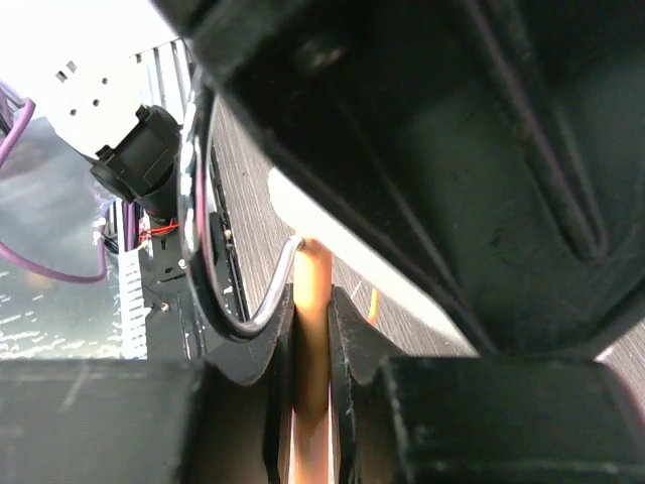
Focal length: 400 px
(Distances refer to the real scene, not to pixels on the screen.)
The point at column 285, row 77 lies at a distance from the point at column 427, row 124 of about 20 millimeters.
The distance from the camera to the point at column 22, row 180 is 554 millimeters.
Along the camera's viewing axis, the point at column 285, row 77 is 43 millimeters out.
The 3D distance between the point at column 22, row 180 and the point at column 97, row 267 comes to 215 millimeters.
Looking through the camera, the point at column 227, row 449 is about 50 millimeters away.
The image puts the point at column 427, row 124 at a depth of 51 millimeters.
